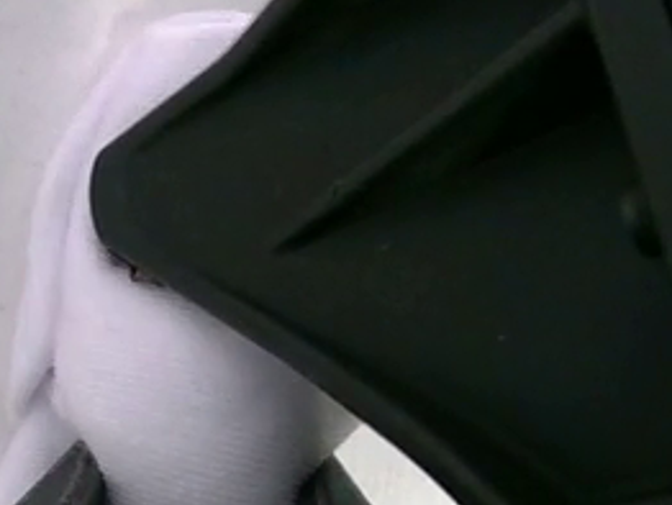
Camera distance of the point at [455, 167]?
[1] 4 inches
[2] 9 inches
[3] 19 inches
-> [1] 4 inches
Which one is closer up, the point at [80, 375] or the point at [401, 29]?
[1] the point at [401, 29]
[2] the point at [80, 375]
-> [1] the point at [401, 29]
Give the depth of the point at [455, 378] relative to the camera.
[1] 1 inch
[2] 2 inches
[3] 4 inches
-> [3] 4 inches
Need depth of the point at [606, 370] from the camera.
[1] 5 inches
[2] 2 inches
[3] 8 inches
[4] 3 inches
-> [4] 3 inches
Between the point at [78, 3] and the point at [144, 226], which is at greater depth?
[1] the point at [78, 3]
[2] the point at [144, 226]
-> [1] the point at [78, 3]
